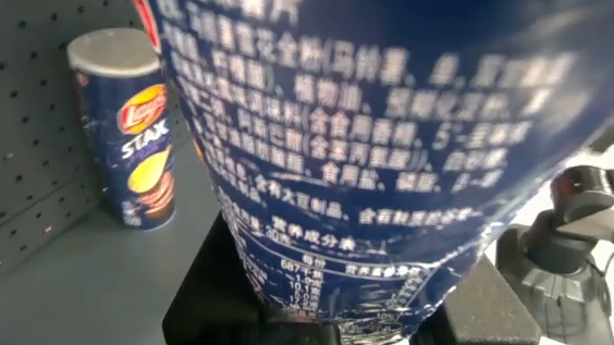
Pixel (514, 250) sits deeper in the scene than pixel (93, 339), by 17 cm.
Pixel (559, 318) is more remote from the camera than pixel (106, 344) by 11 cm.
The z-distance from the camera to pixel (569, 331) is 38 cm.
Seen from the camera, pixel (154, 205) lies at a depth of 36 cm.
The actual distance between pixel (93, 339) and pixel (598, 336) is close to 49 cm.
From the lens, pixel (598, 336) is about 38 cm away.
